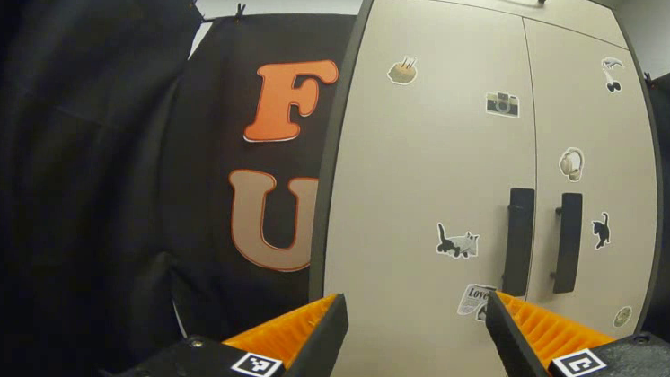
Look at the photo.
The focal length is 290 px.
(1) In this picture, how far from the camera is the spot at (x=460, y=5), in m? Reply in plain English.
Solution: In camera coordinates, the spot at (x=460, y=5) has a depth of 0.36 m.
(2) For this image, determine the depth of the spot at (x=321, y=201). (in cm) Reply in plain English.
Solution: Along the camera's viewing axis, the spot at (x=321, y=201) is 36 cm out.
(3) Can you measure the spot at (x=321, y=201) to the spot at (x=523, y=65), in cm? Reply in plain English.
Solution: Measured in 3D, the distance from the spot at (x=321, y=201) to the spot at (x=523, y=65) is 38 cm.
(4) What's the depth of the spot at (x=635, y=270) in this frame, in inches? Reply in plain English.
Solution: From the viewpoint of this photo, the spot at (x=635, y=270) is 10 in away.
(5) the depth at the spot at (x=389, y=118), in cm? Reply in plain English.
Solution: Seen from the camera, the spot at (x=389, y=118) lies at a depth of 36 cm.
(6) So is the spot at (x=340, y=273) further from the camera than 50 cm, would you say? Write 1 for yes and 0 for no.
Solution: 0
